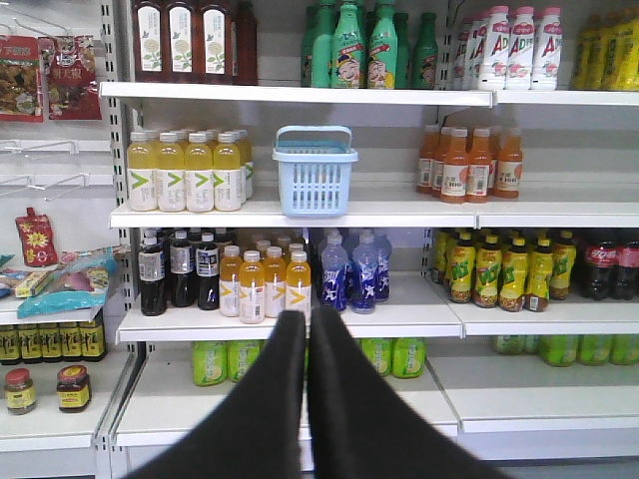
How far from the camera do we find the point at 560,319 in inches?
52.56

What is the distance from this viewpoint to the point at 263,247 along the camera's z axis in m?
1.125

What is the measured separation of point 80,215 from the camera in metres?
1.311

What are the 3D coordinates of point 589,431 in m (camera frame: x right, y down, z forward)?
(0.772, 0.577, 1.352)

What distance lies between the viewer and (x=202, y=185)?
3.299 ft

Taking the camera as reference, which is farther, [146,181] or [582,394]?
[582,394]

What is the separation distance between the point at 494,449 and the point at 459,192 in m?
0.708

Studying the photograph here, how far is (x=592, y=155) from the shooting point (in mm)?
1566

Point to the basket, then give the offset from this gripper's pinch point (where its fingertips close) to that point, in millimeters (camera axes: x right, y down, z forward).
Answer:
(315, 180), offset (15, -110, 847)

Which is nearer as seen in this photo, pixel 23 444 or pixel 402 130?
pixel 23 444

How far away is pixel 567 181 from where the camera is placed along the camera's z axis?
158.1 cm

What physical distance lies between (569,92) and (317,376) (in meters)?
1.271

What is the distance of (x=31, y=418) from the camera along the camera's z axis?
1279 millimetres

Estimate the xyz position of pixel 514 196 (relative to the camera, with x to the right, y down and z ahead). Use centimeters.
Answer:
(59.4, -7.0, 141.3)

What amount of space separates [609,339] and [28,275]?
1.727 metres

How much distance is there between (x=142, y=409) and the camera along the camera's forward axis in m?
1.141

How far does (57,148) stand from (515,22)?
1.176 metres
